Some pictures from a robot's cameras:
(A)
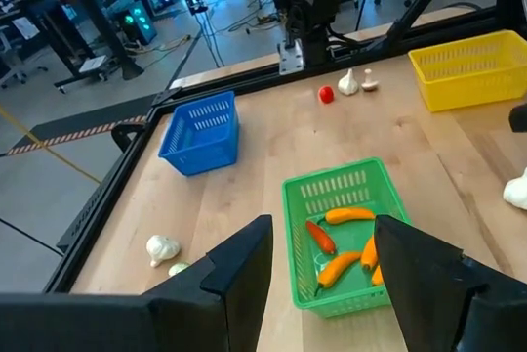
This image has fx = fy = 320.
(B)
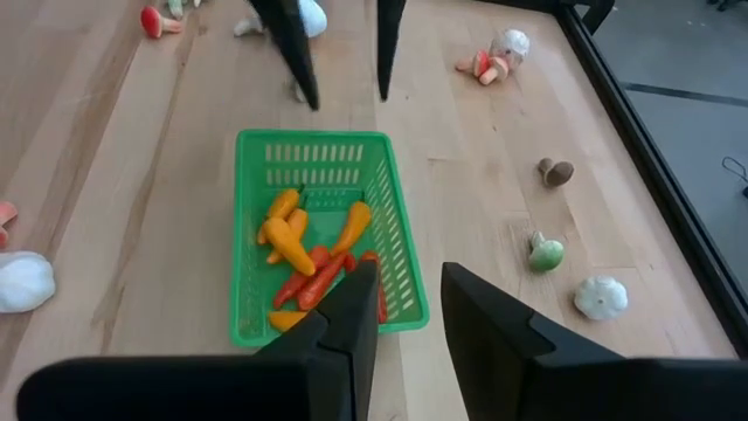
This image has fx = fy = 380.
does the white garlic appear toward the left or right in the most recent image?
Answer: Left.
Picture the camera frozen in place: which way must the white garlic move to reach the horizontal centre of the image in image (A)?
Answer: Left.
